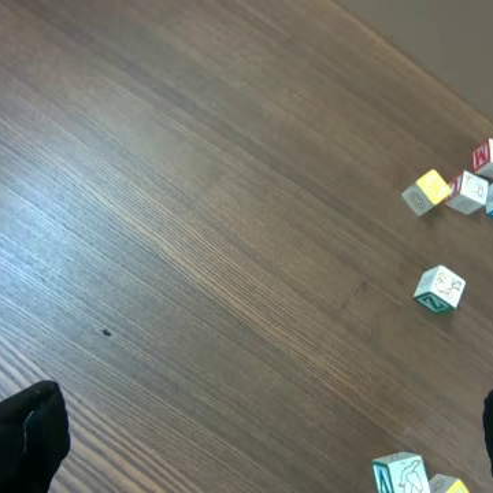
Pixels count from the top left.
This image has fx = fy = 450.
Question: If the pale wooden cube at (400, 471) were pushed directly toward the centre of the photo, which way would it move in the image, left or right?
Answer: Left

Question: Using the usual image convention with the origin at the top-left corner, which has a greater row index: the pale wooden cube at (400, 471) or the green-faced cube at (443, 285)?
Answer: The pale wooden cube

